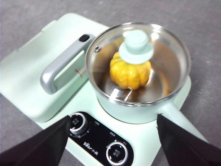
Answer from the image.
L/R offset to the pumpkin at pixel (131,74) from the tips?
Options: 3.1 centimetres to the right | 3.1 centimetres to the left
3.1 centimetres to the right
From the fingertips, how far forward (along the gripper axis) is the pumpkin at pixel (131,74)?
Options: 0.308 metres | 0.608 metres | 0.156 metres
0.156 metres
